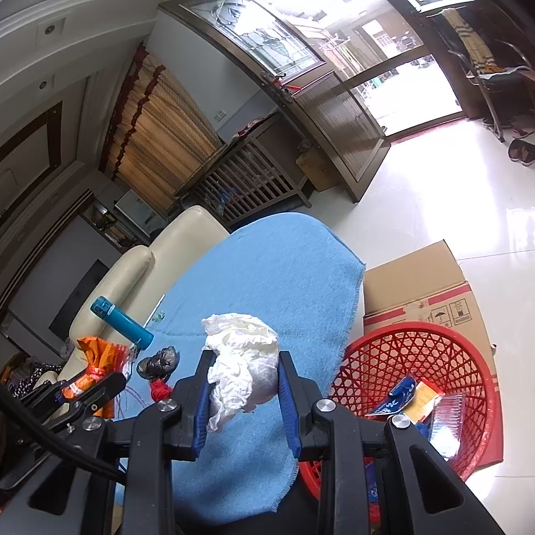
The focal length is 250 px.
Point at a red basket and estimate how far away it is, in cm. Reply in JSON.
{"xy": [445, 342], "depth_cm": 22.6}
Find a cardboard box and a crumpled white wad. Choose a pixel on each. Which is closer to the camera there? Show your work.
Cardboard box: pixel (420, 284), depth ≈ 41.9 cm
Crumpled white wad: pixel (243, 362), depth ≈ 10.0 cm
Compare the depths: 10.0 < 41.9
Closer: crumpled white wad
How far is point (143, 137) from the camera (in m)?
3.076
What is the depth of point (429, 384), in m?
0.260
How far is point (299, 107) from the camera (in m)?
1.296
